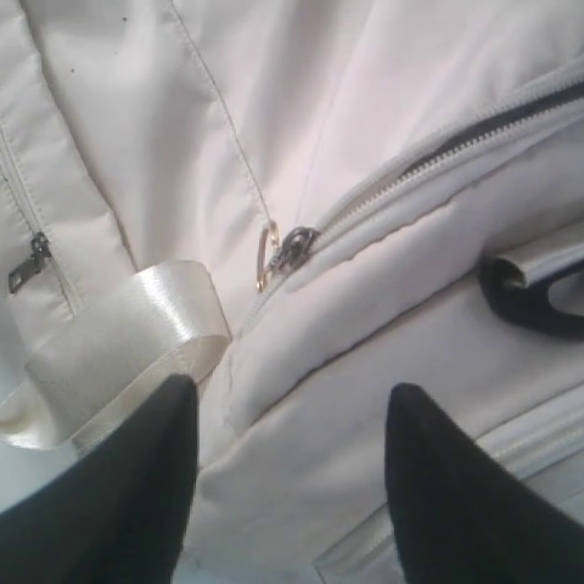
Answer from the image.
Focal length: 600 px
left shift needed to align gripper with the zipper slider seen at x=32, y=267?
yes

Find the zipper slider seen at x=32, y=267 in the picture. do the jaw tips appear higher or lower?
lower

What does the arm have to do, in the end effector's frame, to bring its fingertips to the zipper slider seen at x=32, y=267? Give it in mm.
120 mm to the left; 27 mm down; 163 mm forward

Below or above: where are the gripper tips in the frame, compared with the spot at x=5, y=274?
below

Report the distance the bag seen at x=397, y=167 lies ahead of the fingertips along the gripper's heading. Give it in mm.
~48 mm

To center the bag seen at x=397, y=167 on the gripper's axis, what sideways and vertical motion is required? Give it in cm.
2.7 cm to the right; 4.2 cm up

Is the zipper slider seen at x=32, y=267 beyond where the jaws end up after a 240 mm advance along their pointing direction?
no

